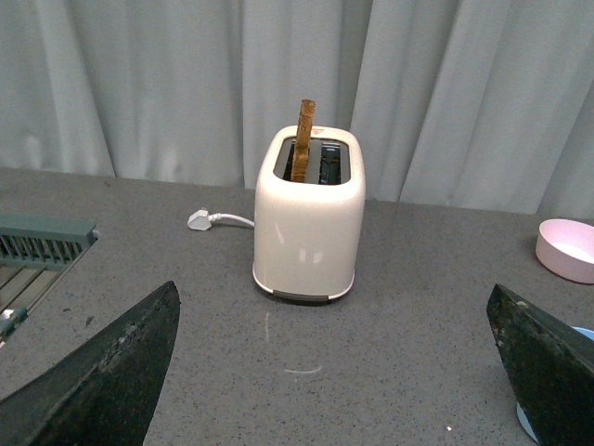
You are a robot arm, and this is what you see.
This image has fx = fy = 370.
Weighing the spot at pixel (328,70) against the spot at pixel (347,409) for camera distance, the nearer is the spot at pixel (347,409).
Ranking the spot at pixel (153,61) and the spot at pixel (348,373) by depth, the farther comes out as the spot at pixel (153,61).
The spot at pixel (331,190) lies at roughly 400 millimetres from the camera.
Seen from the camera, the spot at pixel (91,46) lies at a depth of 630 millimetres.
